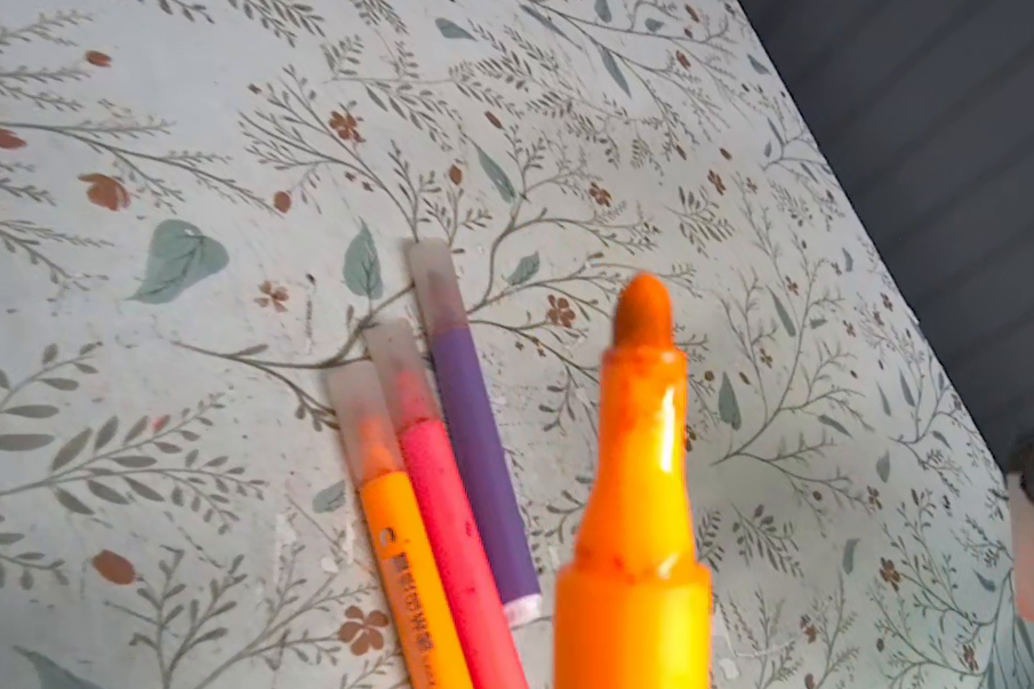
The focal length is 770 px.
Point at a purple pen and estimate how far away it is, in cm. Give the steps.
Location: (474, 435)
Endpoints: (422, 243), (526, 622)
Span in pixels = sqrt((526 - 422)**2 + (622 - 243)**2) = 393 px
Real span ~ 13.2 cm
Distance = focal length * real span / span in pixels = 770 * 13.2 / 393 = 25.9 cm
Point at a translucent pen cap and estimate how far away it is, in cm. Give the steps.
Location: (406, 378)
Endpoints: (385, 322), (419, 421)
Span in pixels = sqrt((419 - 385)**2 + (421 - 322)**2) = 105 px
Real span ~ 3.4 cm
Distance = focal length * real span / span in pixels = 770 * 3.4 / 105 = 24.9 cm
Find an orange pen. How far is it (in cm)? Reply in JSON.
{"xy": [634, 592], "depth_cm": 6.8}
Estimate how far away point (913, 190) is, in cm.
67.6
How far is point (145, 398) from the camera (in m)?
0.202
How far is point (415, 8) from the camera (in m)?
0.352
